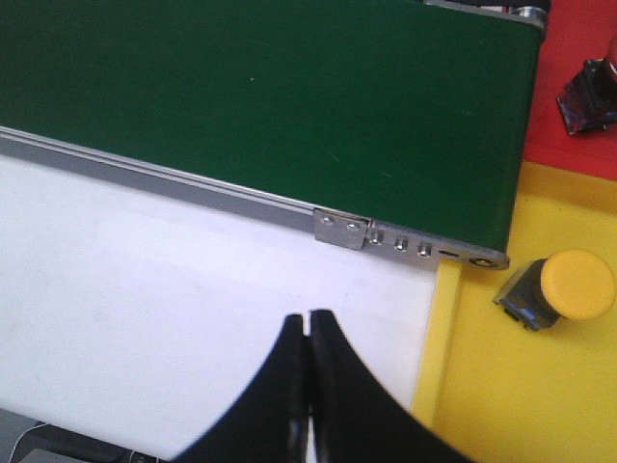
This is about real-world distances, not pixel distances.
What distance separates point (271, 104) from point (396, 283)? 14.7cm
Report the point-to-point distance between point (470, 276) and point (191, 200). 20.6cm
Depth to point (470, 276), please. 32.8cm
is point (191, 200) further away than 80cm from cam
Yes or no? no
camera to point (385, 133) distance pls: 28.9cm
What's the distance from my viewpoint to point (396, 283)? 32.9cm
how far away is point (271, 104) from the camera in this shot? 29.6cm
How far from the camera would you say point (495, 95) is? 29.3cm
